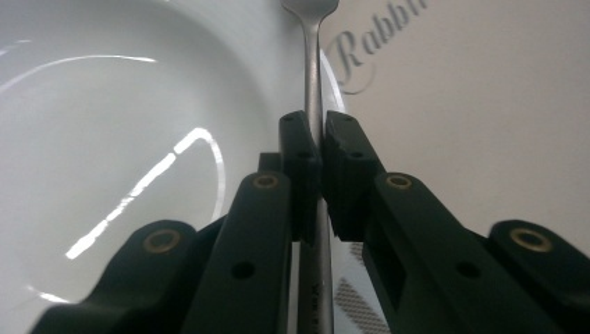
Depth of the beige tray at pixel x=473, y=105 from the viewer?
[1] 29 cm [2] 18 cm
[2] 18 cm

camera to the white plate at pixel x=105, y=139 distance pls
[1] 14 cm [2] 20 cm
[1] 14 cm

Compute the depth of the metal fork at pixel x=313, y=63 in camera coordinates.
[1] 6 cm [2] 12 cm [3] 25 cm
[2] 12 cm

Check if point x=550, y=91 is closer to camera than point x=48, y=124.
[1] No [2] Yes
[1] No

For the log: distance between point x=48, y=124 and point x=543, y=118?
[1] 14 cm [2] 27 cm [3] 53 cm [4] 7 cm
[2] 27 cm

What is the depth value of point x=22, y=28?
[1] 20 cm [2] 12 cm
[2] 12 cm

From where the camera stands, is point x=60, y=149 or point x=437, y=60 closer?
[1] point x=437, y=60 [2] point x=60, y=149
[2] point x=60, y=149

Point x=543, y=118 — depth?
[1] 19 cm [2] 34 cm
[1] 19 cm

